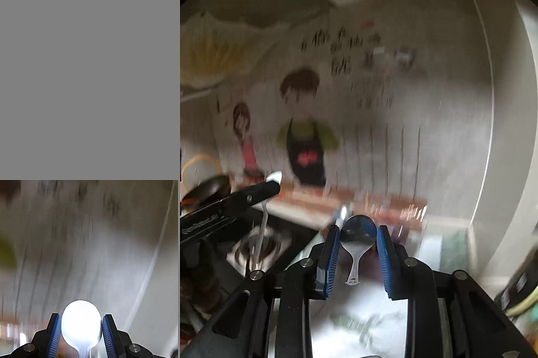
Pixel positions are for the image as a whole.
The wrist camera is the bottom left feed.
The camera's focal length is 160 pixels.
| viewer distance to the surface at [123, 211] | 0.423m. |
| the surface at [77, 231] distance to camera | 0.401m. |
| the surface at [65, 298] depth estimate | 0.444m. |
